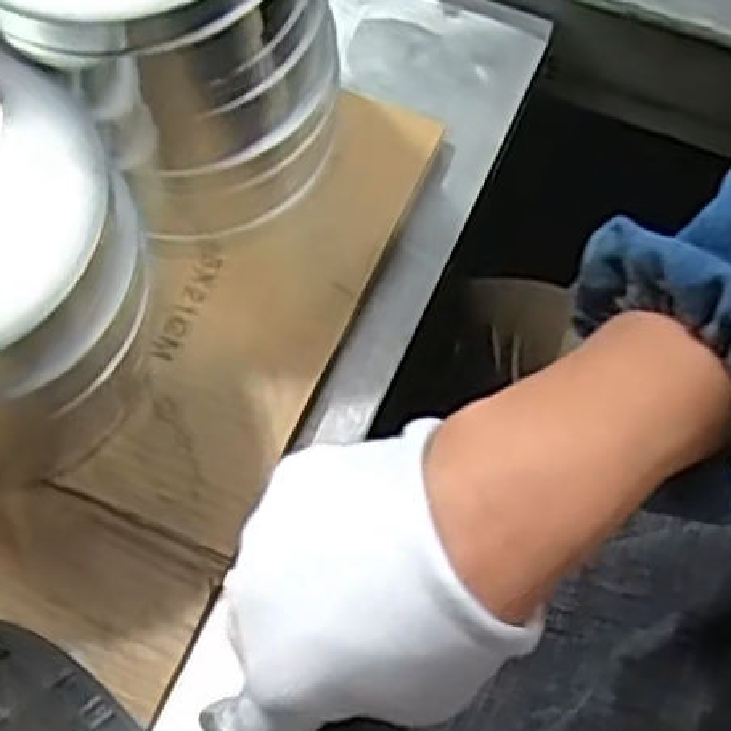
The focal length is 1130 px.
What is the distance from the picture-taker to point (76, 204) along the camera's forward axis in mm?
389

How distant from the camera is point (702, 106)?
591 millimetres

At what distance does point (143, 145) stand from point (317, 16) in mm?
86

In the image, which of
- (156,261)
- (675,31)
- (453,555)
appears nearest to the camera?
(453,555)

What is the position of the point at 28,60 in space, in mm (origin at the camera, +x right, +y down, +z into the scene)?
(-120, -108, 408)

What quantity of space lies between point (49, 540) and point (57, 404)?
0.06 meters

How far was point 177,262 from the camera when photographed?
49.6 centimetres

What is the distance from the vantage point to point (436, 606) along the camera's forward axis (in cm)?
29.4

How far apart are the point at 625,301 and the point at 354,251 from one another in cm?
19.7

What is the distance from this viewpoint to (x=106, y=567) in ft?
1.48

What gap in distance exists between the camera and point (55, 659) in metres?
0.40

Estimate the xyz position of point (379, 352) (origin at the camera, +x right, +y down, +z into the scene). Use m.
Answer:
(0.006, -0.005, 0.503)

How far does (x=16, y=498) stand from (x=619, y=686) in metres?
0.26

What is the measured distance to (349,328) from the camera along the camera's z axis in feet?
1.66

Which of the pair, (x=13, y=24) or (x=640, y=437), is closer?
(x=640, y=437)

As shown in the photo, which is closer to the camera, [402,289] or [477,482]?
[477,482]

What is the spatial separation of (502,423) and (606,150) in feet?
1.19

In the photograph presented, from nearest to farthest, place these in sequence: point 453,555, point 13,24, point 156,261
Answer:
point 453,555
point 13,24
point 156,261

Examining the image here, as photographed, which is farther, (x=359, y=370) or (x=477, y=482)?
(x=359, y=370)

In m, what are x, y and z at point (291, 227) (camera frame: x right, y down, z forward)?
(-0.034, -0.062, 0.517)

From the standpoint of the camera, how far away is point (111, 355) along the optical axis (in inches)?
17.46

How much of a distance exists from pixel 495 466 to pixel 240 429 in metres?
0.19

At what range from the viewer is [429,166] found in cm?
53.1
